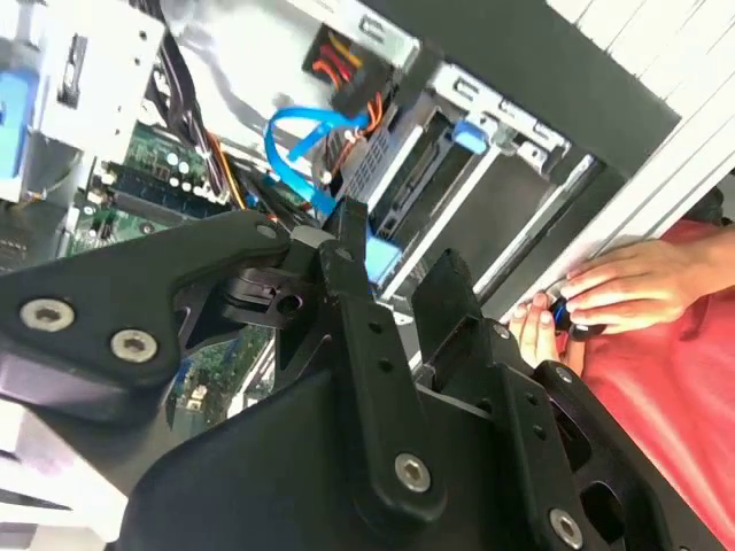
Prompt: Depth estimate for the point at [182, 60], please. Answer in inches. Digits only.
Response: 8.2

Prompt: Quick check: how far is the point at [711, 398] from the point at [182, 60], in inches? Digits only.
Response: 27.4

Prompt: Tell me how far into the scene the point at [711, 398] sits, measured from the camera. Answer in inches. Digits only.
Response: 22.7

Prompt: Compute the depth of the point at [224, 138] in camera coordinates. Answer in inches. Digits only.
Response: 13.9

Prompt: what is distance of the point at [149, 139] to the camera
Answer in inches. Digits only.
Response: 13.0

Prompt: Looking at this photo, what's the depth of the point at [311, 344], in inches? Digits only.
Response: 4.2

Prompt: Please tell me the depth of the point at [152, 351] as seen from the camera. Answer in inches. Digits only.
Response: 2.7

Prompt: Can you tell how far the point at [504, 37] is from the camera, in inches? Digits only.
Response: 7.0

